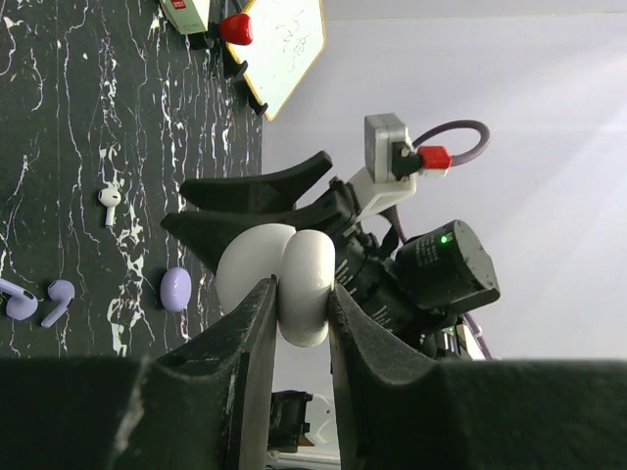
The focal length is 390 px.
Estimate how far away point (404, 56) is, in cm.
83.7
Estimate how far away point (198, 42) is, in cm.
48.1
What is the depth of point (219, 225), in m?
0.26
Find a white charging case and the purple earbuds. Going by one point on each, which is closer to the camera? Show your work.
White charging case: at (289, 274), depth ~ 13.8 cm
Purple earbuds: at (57, 299), depth ~ 26.2 cm
Compare the depths: 13.8 < 26.2
Closer: white charging case
